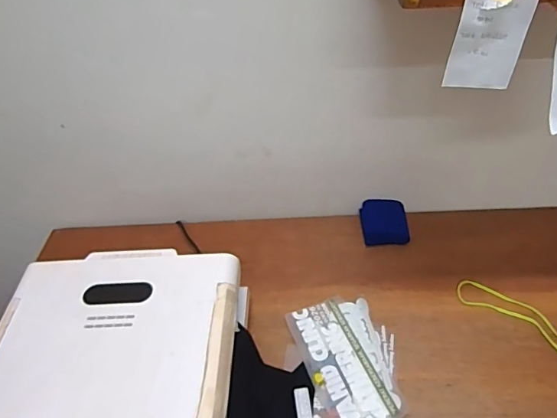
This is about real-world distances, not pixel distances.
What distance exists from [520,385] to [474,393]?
8.8 cm

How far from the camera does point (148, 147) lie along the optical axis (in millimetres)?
1104

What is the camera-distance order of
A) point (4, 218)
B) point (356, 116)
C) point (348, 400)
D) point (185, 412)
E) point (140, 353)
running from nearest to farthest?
point (185, 412) < point (140, 353) < point (348, 400) < point (356, 116) < point (4, 218)

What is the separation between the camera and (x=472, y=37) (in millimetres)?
475

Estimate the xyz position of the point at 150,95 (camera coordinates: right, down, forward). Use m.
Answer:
(-0.283, -0.253, 1.010)

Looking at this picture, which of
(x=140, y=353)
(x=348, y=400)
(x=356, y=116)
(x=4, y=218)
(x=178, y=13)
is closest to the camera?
(x=140, y=353)

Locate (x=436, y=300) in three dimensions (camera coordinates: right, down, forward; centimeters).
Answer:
(34.2, 19.7, 93.6)

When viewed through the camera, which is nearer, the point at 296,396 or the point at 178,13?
the point at 296,396

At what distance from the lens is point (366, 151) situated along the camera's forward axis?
1.08m

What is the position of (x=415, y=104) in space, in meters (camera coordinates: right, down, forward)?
(0.316, -0.240, 0.999)

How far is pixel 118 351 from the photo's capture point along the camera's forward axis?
29.48 inches

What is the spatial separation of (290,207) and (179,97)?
0.38 metres

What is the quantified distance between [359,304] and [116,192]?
69.0 centimetres

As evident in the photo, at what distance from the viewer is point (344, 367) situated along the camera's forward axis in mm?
856

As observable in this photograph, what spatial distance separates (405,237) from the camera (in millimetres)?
1050

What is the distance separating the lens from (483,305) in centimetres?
91.1

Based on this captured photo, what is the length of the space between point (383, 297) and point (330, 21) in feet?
2.00

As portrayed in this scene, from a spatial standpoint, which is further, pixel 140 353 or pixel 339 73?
pixel 339 73

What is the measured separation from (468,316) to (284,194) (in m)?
0.52

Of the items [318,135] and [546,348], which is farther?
[318,135]

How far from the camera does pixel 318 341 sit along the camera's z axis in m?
0.90

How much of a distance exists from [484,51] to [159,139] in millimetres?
796

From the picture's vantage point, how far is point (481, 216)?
1082mm
